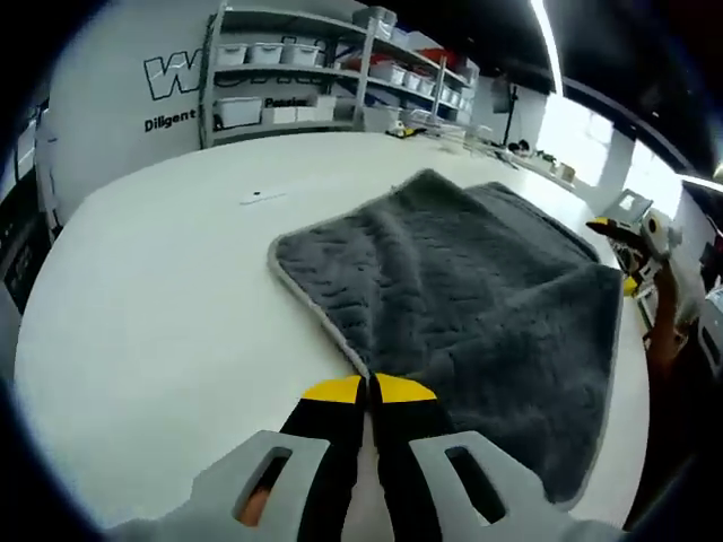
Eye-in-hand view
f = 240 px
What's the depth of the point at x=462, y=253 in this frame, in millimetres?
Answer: 239
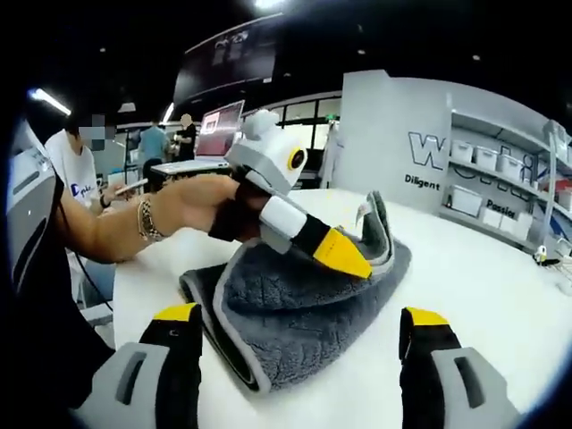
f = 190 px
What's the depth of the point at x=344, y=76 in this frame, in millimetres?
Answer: 2414
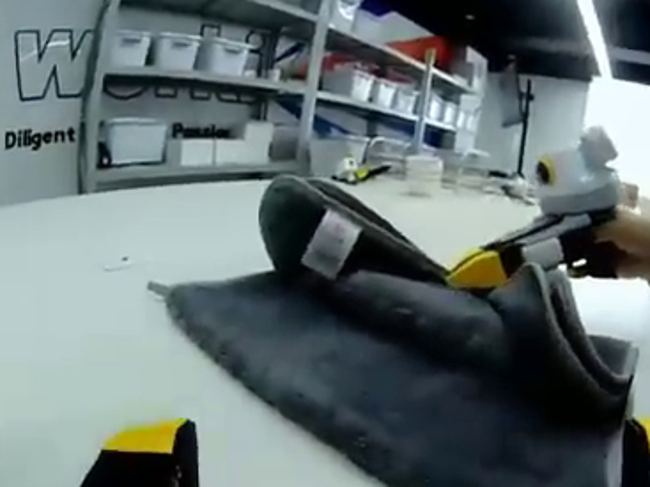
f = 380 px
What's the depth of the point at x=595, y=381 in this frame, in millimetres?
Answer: 149
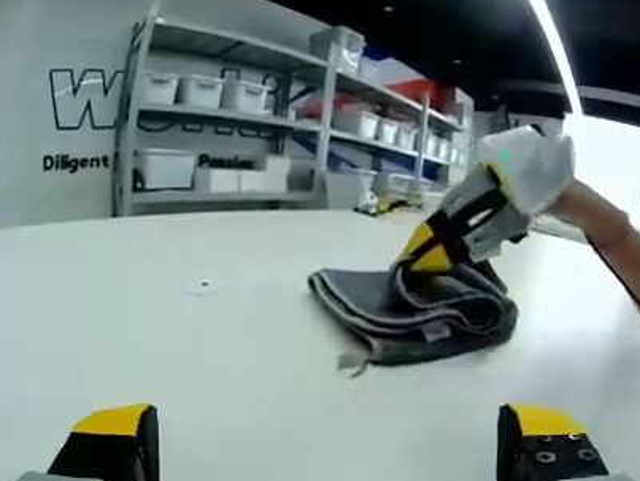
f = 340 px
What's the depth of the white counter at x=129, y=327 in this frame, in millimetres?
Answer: 281
